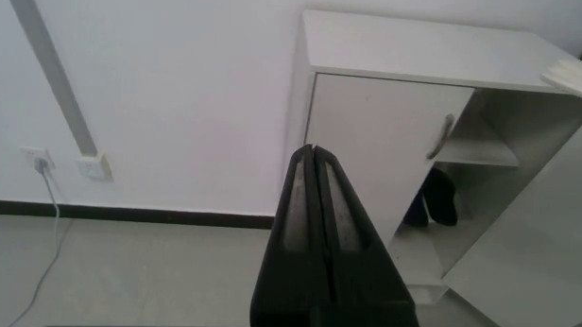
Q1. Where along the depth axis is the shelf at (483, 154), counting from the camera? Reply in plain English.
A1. From the look of it, the shelf at (483, 154) is 0.638m from the camera.

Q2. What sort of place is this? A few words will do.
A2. Indoor room with white walls

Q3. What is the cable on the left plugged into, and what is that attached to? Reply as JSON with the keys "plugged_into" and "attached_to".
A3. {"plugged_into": "socket", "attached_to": "wall"}

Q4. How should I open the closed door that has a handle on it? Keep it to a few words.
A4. Pull gently on the handle

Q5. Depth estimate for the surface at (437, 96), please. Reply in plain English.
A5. In camera coordinates, the surface at (437, 96) has a depth of 0.437m.

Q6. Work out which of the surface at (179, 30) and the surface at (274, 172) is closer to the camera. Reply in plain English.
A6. Depth-wise, of the surface at (179, 30) and the surface at (274, 172), the nearer is the surface at (179, 30).

